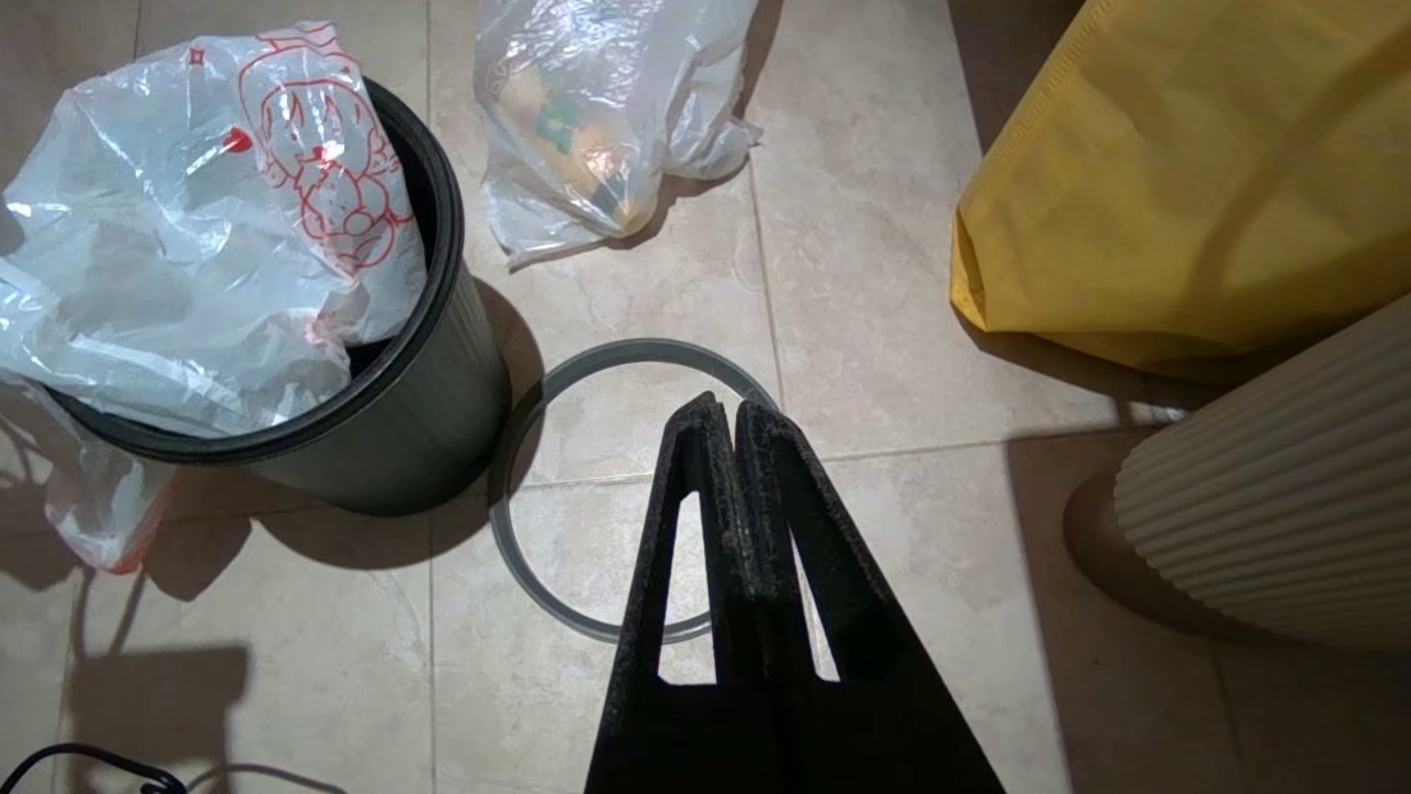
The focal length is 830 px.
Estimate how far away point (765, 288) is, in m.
0.72
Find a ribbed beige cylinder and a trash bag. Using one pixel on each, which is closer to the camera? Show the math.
Ribbed beige cylinder: pixel (1302, 502), depth ≈ 40.7 cm
Trash bag: pixel (608, 69), depth ≈ 69.6 cm
Comparison: 40.7 < 69.6
Answer: ribbed beige cylinder
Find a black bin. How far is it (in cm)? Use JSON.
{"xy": [387, 447], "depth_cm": 51.2}
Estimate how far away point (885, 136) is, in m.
0.75
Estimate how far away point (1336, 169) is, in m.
0.43
